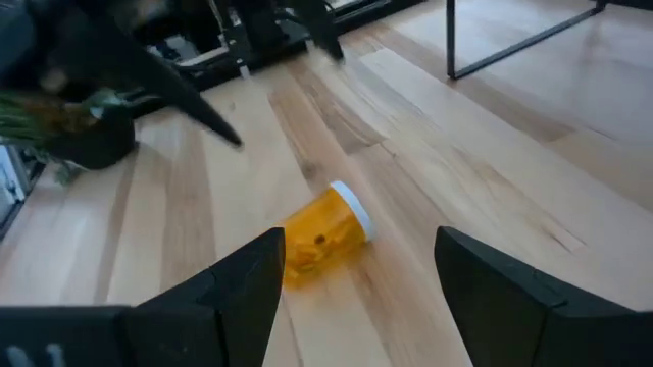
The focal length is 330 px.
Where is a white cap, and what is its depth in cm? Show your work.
Location: (339, 185)
Edge pixels: (337, 181), (373, 236)
Span in pixels = √((373 - 337)² + (236 - 181)²) = 66 px
Physical span ≈ 4.5 cm
Distance = focal length · physical span / span in pixels = 330 · 4.5 / 66 = 22.5 cm
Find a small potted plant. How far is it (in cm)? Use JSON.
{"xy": [78, 134], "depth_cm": 36.0}
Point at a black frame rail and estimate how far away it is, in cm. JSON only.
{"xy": [456, 74], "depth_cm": 34.9}
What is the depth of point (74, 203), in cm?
36.7
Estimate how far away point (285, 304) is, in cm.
21.2
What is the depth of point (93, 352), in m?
0.037
